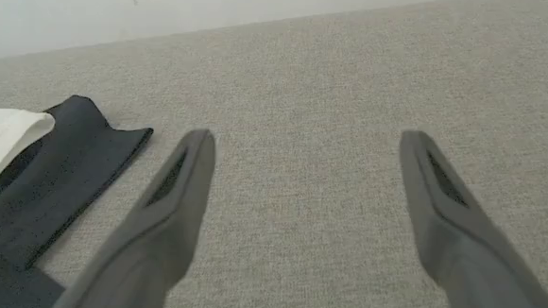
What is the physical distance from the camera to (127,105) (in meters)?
0.341

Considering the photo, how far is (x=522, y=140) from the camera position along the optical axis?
0.819 ft

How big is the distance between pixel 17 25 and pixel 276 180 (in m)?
0.515

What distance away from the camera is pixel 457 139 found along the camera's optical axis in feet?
0.841

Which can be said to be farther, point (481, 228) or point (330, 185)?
point (330, 185)

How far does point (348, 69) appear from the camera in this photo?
1.076ft

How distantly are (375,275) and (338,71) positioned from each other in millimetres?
164

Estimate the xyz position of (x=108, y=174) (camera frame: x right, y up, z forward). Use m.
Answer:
(-0.094, -0.011, 0.277)

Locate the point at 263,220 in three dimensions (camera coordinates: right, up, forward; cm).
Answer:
(-0.5, -3.2, 23.8)

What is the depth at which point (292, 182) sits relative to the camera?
252 mm

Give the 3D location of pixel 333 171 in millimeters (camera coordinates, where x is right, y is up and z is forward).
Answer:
(32, -9, 253)

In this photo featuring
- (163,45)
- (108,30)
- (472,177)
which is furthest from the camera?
(108,30)

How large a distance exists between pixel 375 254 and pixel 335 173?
0.052 meters

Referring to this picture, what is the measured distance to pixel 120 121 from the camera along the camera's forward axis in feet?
1.062

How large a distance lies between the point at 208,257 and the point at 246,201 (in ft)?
0.112

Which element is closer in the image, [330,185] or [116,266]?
[116,266]

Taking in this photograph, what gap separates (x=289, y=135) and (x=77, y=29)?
44.1cm

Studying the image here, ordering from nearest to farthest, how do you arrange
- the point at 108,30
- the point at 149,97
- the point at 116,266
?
the point at 116,266, the point at 149,97, the point at 108,30

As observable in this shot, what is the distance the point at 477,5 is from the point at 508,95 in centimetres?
14.4

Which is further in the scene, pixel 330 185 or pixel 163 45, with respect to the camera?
pixel 163 45

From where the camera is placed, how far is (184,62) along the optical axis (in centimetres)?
37.9

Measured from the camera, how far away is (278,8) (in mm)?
563

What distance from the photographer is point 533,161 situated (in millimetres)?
237
